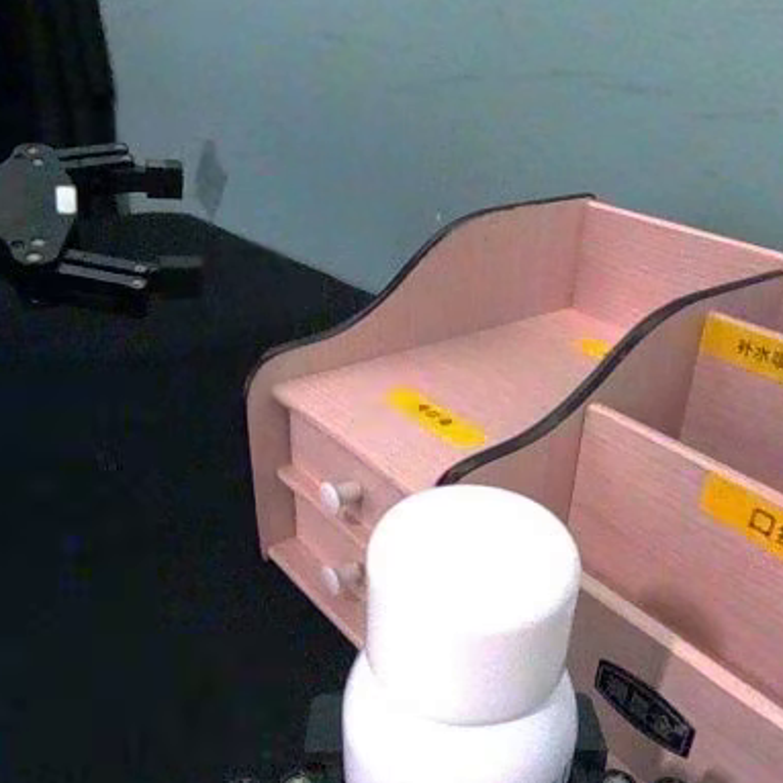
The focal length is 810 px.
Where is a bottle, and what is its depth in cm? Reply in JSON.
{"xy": [456, 704], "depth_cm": 12.0}
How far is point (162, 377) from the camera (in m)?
0.52
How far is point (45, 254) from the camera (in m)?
0.33
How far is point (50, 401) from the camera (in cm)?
48.1
